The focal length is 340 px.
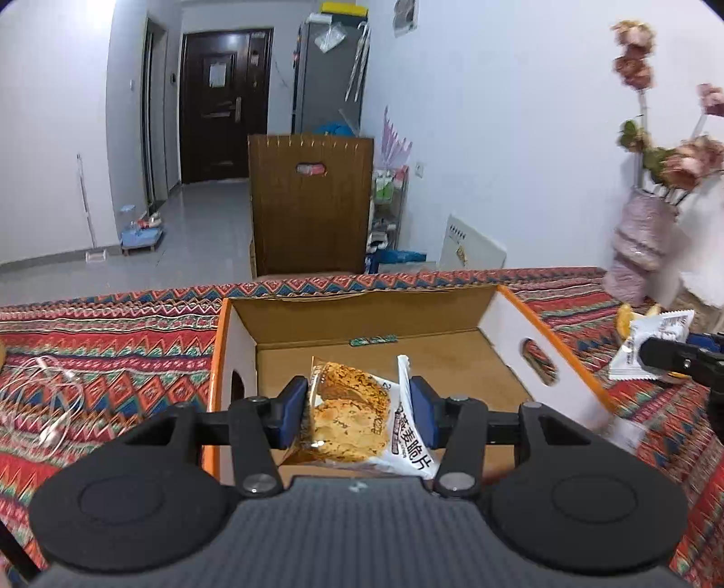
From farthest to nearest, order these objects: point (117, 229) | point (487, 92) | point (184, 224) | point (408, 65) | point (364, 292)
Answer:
point (184, 224) → point (117, 229) → point (408, 65) → point (487, 92) → point (364, 292)

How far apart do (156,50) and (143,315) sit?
3792 millimetres

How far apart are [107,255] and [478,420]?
2.824 metres

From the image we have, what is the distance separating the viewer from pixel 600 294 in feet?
1.882

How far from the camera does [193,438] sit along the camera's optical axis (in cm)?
7.7

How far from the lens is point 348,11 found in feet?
6.867

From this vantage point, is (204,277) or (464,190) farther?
(204,277)

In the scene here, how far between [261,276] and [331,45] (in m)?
2.283

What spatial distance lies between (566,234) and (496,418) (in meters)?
0.987

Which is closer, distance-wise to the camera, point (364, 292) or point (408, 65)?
point (364, 292)

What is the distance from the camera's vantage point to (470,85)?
46.33 inches

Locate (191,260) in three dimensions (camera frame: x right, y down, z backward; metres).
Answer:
(-1.169, -0.283, -2.138)

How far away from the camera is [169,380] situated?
308 mm

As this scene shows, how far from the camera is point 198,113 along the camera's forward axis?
3.487 m

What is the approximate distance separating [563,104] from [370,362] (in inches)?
38.59

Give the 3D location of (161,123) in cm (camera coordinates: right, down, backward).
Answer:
(-222.0, -199.4, -292.9)

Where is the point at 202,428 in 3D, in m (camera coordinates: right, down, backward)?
(-0.047, 0.038, -0.088)

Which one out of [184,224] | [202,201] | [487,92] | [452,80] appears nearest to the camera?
[487,92]

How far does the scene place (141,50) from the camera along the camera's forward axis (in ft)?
6.164

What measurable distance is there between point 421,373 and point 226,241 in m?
2.382

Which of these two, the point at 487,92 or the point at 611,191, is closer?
the point at 611,191

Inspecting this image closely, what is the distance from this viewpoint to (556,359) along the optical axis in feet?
1.007

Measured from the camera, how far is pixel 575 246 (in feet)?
2.735
